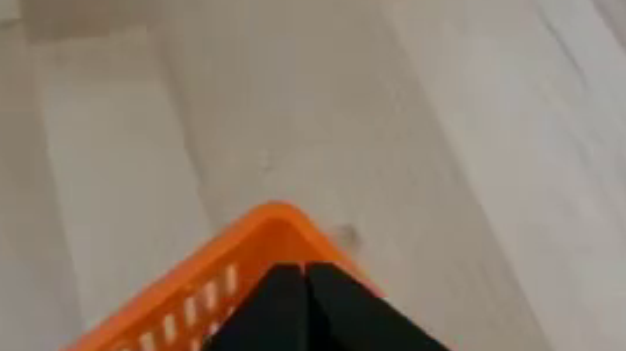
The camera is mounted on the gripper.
Operator: What depth would a depth sensor at the camera report for point [440, 94]?
A. 183 millimeters B. 303 millimeters
Robot: B
Operator: Point [91, 175] is how far from the camera?
A. 561 millimeters B. 257 millimeters
Robot: B
Operator: Camera-to-point [322, 154] range?
A. 1042 millimeters B. 279 millimeters C. 539 millimeters
Robot: B
Operator: What's the camera's distance to point [8, 147]?
A. 489 millimeters B. 257 millimeters
Robot: B
Operator: How far from point [8, 147] is point [191, 115]?
A. 48 millimeters B. 67 millimeters C. 95 millimeters D. 133 millimeters
Robot: B
Operator: Work out how far point [308, 29] is from the camera's viewpoint.
A. 309 millimeters B. 457 millimeters C. 676 millimeters D. 999 millimeters
Robot: A
